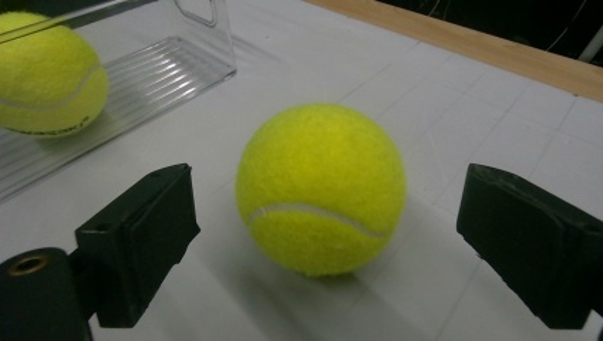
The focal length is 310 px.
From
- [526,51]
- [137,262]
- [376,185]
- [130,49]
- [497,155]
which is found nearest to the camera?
[137,262]

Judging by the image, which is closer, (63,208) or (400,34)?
(63,208)

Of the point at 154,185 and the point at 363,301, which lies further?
the point at 363,301

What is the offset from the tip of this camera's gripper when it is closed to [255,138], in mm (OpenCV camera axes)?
(-26, -18, 2)

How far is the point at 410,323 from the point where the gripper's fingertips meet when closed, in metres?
0.065

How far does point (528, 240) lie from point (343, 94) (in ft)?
0.553

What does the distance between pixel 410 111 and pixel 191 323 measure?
178mm

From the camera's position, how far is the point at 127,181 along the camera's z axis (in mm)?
172

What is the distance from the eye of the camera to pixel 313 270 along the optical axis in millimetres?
111

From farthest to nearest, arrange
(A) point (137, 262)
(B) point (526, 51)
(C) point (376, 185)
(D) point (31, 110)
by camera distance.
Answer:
1. (B) point (526, 51)
2. (D) point (31, 110)
3. (C) point (376, 185)
4. (A) point (137, 262)

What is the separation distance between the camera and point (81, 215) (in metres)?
0.157

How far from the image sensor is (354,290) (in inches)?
5.14

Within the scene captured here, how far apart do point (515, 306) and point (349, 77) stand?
0.177 metres

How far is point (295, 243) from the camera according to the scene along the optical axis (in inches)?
3.98

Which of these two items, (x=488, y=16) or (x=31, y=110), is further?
(x=488, y=16)

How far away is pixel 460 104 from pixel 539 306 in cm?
17.2

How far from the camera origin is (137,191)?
0.252 ft

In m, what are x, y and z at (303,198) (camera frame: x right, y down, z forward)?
(0.001, 0.009, 0.095)

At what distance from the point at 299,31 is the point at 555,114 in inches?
8.40

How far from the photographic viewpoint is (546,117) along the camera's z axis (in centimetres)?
20.3

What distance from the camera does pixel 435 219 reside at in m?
0.153

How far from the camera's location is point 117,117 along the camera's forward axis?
0.209 meters

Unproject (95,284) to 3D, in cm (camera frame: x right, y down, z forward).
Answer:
(-4.2, 2.3, 6.2)

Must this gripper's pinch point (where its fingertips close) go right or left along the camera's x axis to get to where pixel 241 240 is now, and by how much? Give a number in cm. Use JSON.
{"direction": "left", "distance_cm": 3.7}

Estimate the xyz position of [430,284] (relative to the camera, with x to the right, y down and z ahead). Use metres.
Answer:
(0.055, 0.049, 0.131)

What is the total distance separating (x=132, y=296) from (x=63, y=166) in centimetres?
15.8

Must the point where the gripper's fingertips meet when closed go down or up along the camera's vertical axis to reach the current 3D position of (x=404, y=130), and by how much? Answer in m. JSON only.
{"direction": "up", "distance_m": 0.032}
